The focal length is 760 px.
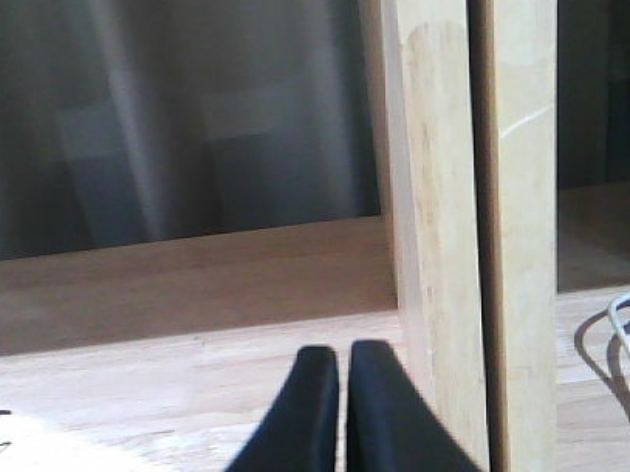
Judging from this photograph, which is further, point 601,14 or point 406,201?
point 601,14

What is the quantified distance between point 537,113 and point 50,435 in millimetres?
302

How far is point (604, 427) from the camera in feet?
1.118

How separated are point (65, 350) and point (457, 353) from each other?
295 millimetres

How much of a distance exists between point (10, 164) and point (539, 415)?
49.1 cm

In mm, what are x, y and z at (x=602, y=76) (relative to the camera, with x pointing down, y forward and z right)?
(-116, 548, 210)

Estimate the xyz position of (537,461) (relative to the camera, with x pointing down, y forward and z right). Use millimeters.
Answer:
(75, 257, 74)

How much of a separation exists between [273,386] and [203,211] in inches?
10.13

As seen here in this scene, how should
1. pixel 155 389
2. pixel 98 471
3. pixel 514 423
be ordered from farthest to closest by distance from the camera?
pixel 155 389 > pixel 98 471 > pixel 514 423

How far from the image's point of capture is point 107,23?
0.568 meters

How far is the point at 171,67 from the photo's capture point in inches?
22.98

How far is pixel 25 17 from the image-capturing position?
56.3cm

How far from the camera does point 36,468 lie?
14.76 inches

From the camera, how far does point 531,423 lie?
0.249 m

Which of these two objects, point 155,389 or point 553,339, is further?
point 155,389

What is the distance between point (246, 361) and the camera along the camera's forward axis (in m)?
0.424

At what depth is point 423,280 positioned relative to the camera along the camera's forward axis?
22.8 centimetres

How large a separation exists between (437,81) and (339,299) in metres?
0.277

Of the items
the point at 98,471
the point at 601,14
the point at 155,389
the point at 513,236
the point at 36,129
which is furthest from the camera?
the point at 36,129

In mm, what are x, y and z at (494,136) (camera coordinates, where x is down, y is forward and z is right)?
(-27, 205, 49)

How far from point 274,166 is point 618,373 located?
32.7 cm

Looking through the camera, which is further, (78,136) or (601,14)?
(78,136)

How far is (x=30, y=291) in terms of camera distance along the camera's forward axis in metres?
0.539
